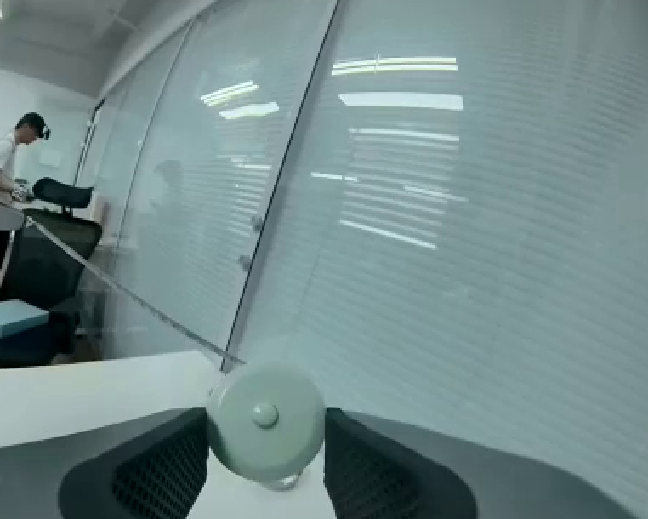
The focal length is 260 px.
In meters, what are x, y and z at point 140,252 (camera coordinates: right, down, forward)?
(-0.852, -0.048, 1.012)

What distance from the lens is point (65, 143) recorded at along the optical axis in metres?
2.37

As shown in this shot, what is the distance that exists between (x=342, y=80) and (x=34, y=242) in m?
1.58

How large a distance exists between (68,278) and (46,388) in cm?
99.8

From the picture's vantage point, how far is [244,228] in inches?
26.57

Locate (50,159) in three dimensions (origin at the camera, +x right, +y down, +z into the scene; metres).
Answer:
(-3.666, -1.549, 2.237)

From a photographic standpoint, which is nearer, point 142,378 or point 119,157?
point 142,378

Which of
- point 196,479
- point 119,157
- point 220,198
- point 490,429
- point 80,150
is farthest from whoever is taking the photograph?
point 80,150

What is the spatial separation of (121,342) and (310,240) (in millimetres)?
1243

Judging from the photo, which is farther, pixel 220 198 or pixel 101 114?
pixel 101 114

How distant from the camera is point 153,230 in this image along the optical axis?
958 mm

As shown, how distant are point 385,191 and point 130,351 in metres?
1.31

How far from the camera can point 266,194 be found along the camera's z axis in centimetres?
64.0

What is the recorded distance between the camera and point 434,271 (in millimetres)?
449

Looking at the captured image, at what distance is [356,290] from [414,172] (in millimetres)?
251

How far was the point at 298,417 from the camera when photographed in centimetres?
8.9

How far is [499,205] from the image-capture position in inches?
16.13

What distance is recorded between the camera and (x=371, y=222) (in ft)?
1.70

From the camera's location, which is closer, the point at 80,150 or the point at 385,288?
the point at 385,288

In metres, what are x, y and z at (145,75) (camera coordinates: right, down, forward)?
(-1.241, -1.428, 1.422)

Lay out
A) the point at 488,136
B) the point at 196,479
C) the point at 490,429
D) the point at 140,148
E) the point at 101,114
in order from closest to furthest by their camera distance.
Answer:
the point at 196,479
the point at 490,429
the point at 488,136
the point at 140,148
the point at 101,114

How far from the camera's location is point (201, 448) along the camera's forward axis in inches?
2.88

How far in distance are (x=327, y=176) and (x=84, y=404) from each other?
0.71 metres
